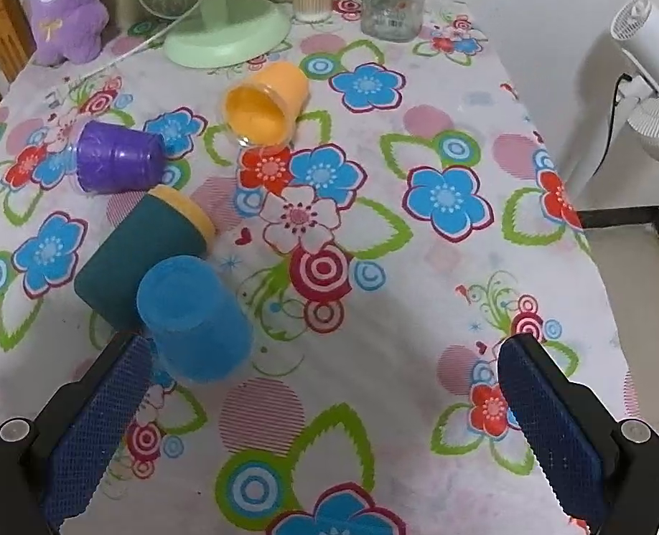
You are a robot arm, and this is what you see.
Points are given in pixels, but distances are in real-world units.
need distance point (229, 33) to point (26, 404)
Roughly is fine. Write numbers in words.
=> forty-nine centimetres
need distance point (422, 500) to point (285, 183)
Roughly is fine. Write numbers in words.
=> twenty-nine centimetres
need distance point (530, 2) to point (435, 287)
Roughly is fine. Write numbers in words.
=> fifty-eight centimetres
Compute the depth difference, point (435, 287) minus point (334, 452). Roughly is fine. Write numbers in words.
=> six centimetres
